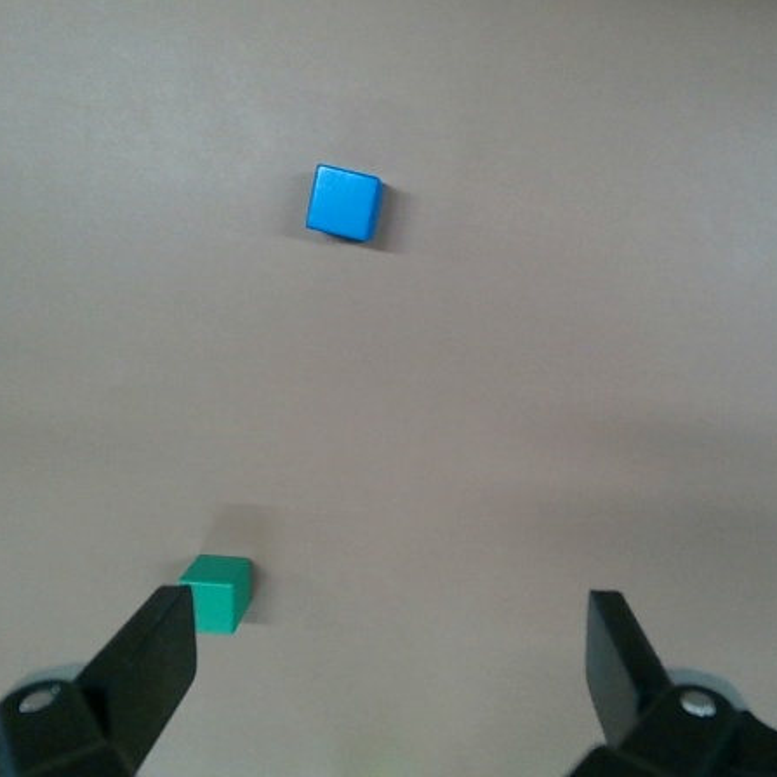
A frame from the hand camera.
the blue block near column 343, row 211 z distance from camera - 51.9 cm.
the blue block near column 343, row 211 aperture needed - 5.2 cm.
